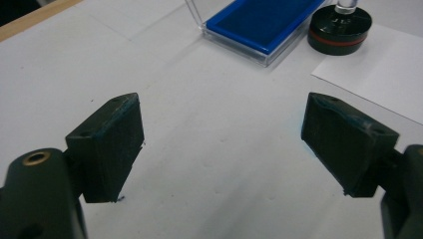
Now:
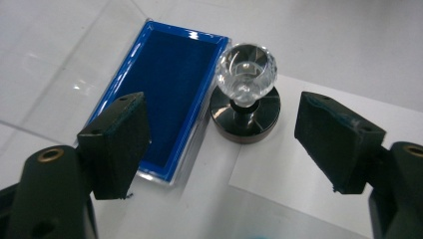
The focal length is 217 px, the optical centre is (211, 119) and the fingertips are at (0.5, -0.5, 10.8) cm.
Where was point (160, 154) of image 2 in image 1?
[264, 38]
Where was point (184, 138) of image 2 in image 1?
[285, 34]
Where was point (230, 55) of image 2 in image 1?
out of view
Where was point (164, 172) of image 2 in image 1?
[266, 47]
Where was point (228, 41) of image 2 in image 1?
out of view
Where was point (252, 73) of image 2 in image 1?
out of view
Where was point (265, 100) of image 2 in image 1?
[359, 18]
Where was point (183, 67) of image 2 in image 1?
out of view
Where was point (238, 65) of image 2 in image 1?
out of view
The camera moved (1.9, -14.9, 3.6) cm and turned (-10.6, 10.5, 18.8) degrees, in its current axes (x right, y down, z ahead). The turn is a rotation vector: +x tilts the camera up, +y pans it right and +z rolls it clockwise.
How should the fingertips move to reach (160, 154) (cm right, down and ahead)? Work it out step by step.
In image 1: (264, 38)
Lens distortion: small
With the camera's turn undone = (264, 38) rotated by (10.6, -10.5, -18.8) degrees = (189, -17)
Parallax in y = -17 - 154 = -171 px
Pixels from centre = -17 - 119 = -136 px
Depth = (focal length · move down - pixels from centre · move ahead) / parallax = (217 · (-14.9) - (-136) · 3.6) / (-171) = (-3233.3 - (-489.6)) / (-171) = -2743.7 / (-171) = 16.0 cm
Right of the camera = (x - centre x) · depth / focal length = (160 - 211) · 16.0 / 217 = -3.8 cm
Down from the camera = (y - centre y) · depth / focal length = (154 - 119) · 16.0 / 217 = 2.6 cm
From the fingertips = (right, down, depth) - fingertips = (-3.8, 2.6, 16.0) - (0.5, -0.5, 10.8) = (-4.3, 3.1, 5.2) cm
Would the fingertips close on that exact spot? no
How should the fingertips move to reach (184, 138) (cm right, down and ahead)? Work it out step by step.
In image 1: (285, 34)
Lens distortion: small
With the camera's turn undone = (285, 34) rotated by (10.6, -10.5, -18.8) degrees = (209, -27)
Parallax in y = -27 - 138 = -165 px
Pixels from centre = -27 - 119 = -146 px
Depth = (focal length · move down - pixels from centre · move ahead) / parallax = (217 · (-14.9) - (-146) · 3.6) / (-165) = (-3233.3 - (-525.6)) / (-165) = -2707.7 / (-165) = 16.4 cm
Right of the camera = (x - centre x) · depth / focal length = (184 - 211) · 16.4 / 217 = -2.0 cm
Down from the camera = (y - centre y) · depth / focal length = (138 - 119) · 16.4 / 217 = 1.4 cm
From the fingertips = (right, down, depth) - fingertips = (-2.0, 1.4, 16.4) - (0.5, -0.5, 10.8) = (-2.5, 1.9, 5.6) cm
Would the fingertips close on that exact spot? no
